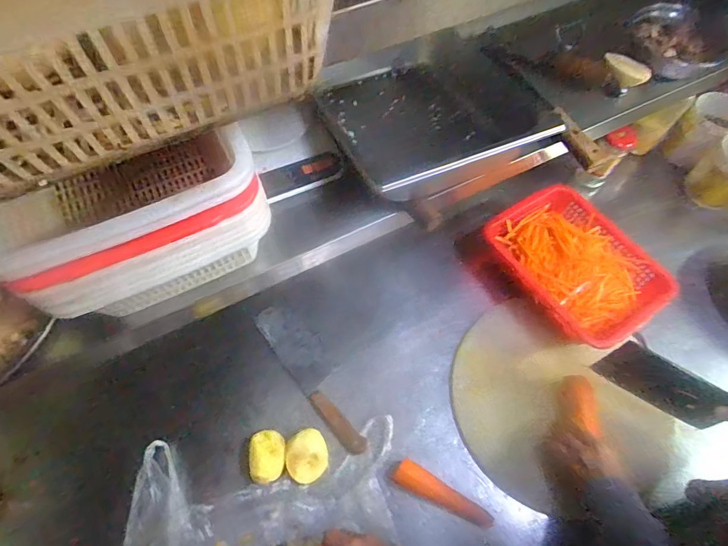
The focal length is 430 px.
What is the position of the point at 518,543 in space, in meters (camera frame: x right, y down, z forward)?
(0.225, 0.393, 0.616)

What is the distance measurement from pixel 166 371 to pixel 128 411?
77mm

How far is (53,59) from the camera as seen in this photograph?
16.7 centimetres

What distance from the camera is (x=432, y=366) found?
29.76 inches

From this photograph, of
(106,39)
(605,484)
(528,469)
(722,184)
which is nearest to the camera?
(106,39)

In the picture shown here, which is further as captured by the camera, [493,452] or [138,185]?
[493,452]

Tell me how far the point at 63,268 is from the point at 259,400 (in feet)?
1.390

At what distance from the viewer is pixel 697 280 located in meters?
0.879

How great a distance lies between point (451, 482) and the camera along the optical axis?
66.4cm

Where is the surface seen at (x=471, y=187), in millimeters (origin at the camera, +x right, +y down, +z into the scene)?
(175, -138, 692)

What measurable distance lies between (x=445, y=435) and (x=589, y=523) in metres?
0.228

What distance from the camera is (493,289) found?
2.563 feet

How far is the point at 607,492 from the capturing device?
580 millimetres

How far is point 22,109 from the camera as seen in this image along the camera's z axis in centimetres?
18.0

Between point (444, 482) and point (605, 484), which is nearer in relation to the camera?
point (605, 484)

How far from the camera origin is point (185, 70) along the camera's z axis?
0.201 meters

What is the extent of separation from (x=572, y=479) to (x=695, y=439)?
0.801ft

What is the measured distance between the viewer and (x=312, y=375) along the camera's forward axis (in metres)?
0.743

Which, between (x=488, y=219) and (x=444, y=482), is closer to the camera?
(x=444, y=482)

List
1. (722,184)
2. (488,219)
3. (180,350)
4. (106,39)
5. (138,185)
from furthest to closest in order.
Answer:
1. (722,184)
2. (488,219)
3. (180,350)
4. (138,185)
5. (106,39)

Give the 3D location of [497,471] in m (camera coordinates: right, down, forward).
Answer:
(0.211, 0.313, 0.673)

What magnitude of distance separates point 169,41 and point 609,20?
0.697 metres

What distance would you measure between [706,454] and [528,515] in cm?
31.7
